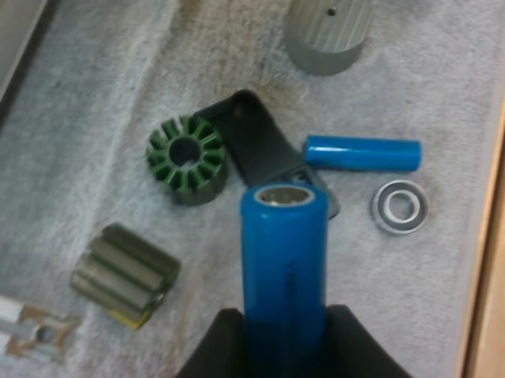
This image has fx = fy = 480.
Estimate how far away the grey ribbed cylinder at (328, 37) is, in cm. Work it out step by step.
Real size ≈ 4.6 cm
Opposite edges: (284, 37), (364, 37)
Size in pixels = 364 - 284 = 80 px
Depth = focal length × real size / size in pixels = 480 × 4.6 / 80 = 27.6 cm
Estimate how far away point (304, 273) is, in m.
0.08
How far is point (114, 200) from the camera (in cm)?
26.6
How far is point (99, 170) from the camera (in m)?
0.27
